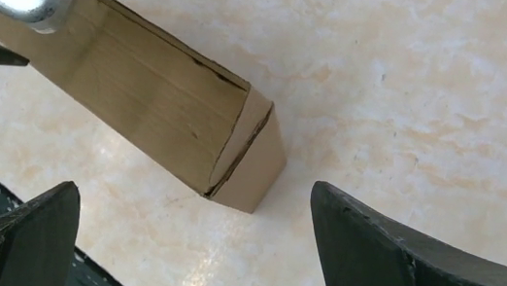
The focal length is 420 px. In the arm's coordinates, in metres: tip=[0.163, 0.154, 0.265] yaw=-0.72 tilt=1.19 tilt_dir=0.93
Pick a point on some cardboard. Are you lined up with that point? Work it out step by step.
Cardboard: pixel (173, 100)
Spot straight below the gripper: (255, 237)
Offset right in the picture ≈ -0.028 m
Offset up in the picture ≈ 0.064 m
Picture right, in the arm's axes = (cos(yaw), sin(yaw)) = (cos(-0.72), sin(-0.72)) = (0.752, -0.659)
Picture up, in the arm's axes = (-sin(yaw), cos(yaw)) = (0.659, 0.752)
Move = offset right × picture right + offset up × picture up = -0.028 × (0.752, -0.659) + 0.064 × (0.659, 0.752) = (0.021, 0.067) m
Goal = tip + move = (0.163, 0.154) + (0.021, 0.067) = (0.184, 0.221) m
Distance to move = √(0.021² + 0.067²) = 0.070 m
Lined up (within 0.02 m)? 0.070 ≥ 0.02, so no
